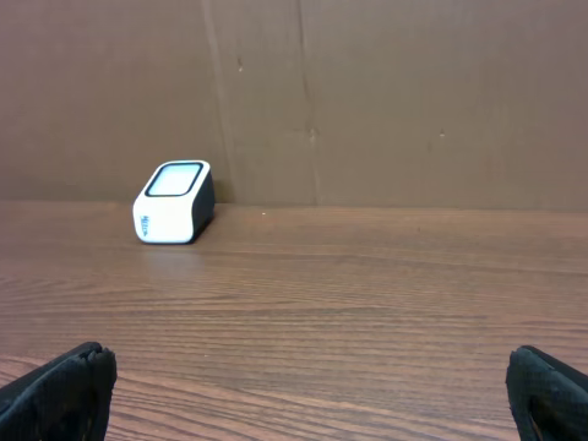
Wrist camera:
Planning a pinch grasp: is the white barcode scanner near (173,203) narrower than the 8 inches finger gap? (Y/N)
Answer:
Y.
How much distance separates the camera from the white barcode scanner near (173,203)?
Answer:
Approximately 21.6 inches.
